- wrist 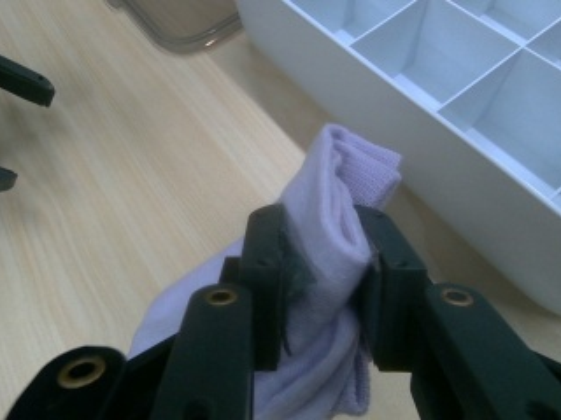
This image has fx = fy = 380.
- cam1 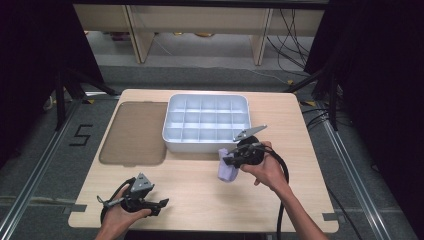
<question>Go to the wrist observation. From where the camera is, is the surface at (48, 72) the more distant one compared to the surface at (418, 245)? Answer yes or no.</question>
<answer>yes</answer>
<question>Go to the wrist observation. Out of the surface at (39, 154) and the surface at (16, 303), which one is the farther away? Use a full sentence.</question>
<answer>Comparing the surface at (16, 303) and the surface at (39, 154), the more distant object is the surface at (39, 154).</answer>
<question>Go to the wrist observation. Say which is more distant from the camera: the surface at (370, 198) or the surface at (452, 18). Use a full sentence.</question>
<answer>Comparing how far the surface at (370, 198) and the surface at (452, 18) are from the camera, the farther is the surface at (452, 18).</answer>
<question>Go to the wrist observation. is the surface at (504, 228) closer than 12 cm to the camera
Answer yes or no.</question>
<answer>no</answer>
